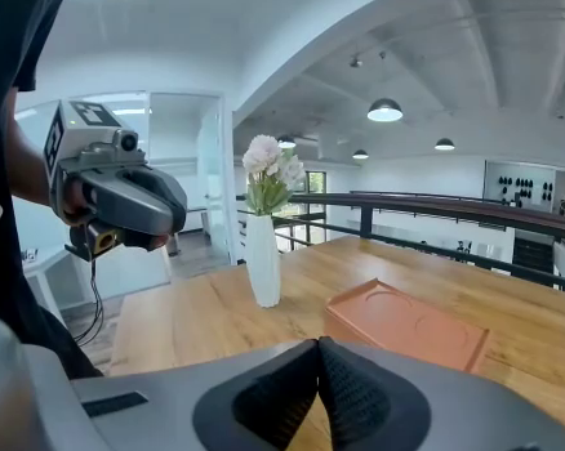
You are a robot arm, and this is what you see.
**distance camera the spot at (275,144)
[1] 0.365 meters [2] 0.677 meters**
[1] 0.365 meters

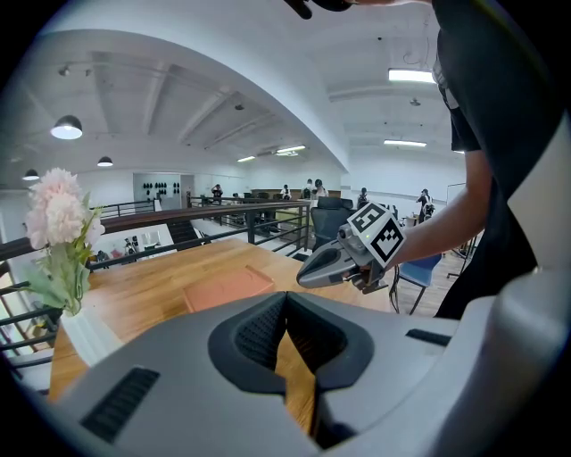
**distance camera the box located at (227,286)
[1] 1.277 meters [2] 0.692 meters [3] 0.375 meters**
[3] 0.375 meters

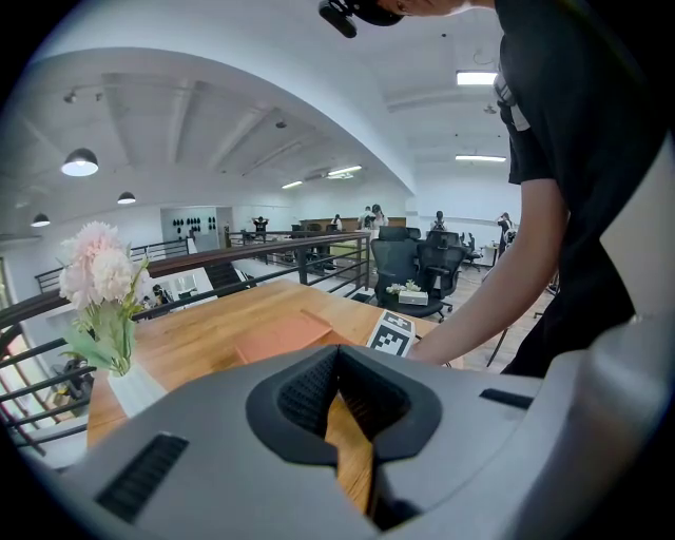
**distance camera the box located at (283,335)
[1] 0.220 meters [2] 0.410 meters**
[2] 0.410 meters

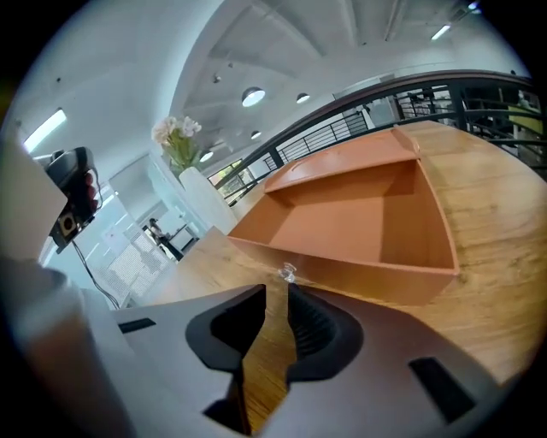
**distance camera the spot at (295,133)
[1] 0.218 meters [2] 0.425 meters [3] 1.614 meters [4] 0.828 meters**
[4] 0.828 meters

